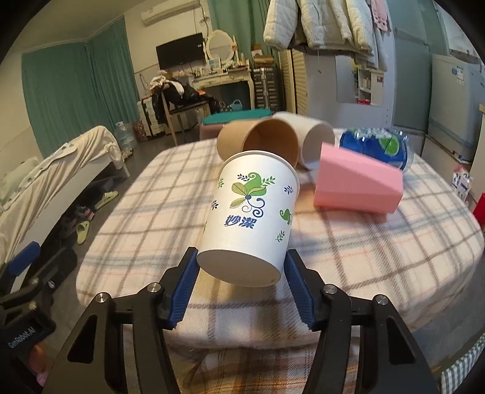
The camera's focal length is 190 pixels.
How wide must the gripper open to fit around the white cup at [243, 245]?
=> 0.051 m.
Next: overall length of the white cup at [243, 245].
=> 0.093 m.
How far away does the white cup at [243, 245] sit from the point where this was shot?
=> 0.092 m.
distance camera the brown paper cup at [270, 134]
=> 0.242 m.
